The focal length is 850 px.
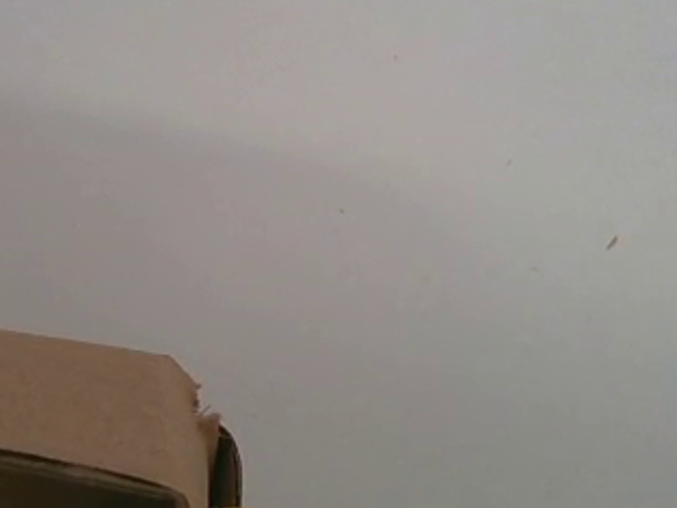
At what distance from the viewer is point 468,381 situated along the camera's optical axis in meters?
0.229

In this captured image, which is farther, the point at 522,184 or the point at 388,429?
the point at 522,184

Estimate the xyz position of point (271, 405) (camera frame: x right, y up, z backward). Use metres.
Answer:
(-0.017, -0.037, -0.209)

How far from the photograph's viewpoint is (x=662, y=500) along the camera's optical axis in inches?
9.19

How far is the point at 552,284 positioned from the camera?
0.250m

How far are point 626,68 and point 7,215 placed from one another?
0.204 metres

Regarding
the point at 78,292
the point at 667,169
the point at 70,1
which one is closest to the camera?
the point at 78,292

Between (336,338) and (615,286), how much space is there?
3.43 inches

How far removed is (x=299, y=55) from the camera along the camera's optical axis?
255 millimetres

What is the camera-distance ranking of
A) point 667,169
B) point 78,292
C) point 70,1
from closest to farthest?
point 78,292 → point 70,1 → point 667,169

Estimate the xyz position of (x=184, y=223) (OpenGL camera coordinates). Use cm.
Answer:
(-4.1, 0.8, -22.1)

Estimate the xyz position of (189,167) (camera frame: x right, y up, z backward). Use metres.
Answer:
(-0.041, 0.024, -0.228)

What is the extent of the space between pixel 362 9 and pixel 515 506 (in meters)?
0.153

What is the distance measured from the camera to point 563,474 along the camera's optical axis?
22.7cm

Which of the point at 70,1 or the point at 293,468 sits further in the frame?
the point at 70,1

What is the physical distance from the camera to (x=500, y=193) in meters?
0.257

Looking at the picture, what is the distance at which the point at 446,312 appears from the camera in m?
0.235

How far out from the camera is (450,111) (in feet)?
0.865

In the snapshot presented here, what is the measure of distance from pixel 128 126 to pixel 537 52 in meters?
0.137

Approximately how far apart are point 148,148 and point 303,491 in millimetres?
99

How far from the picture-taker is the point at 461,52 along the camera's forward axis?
0.901 feet

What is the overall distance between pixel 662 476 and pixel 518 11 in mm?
150

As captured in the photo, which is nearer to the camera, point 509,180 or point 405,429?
point 405,429
